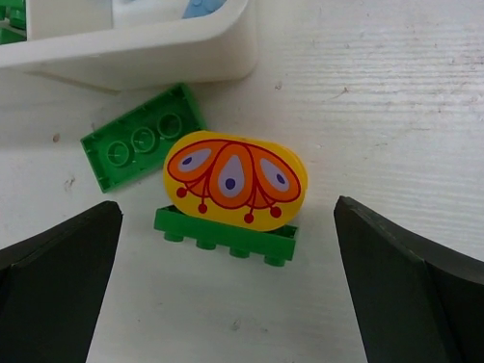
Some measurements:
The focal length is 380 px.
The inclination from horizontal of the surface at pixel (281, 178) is 1°.
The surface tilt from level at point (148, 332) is 0°.
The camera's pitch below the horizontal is 79°.
